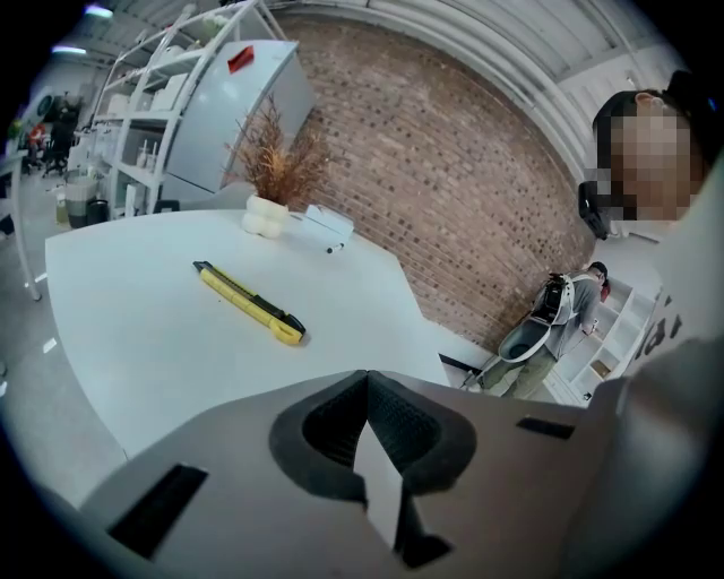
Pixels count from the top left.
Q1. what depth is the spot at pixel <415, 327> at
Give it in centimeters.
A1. 37.0 centimeters

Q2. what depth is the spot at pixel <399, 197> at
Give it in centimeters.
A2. 118.4 centimeters

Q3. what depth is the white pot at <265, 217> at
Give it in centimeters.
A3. 32.5 centimeters

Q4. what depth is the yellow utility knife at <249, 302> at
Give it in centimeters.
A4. 16.9 centimeters

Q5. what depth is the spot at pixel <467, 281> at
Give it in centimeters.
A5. 142.4 centimeters

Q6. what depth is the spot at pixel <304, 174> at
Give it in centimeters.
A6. 30.0 centimeters

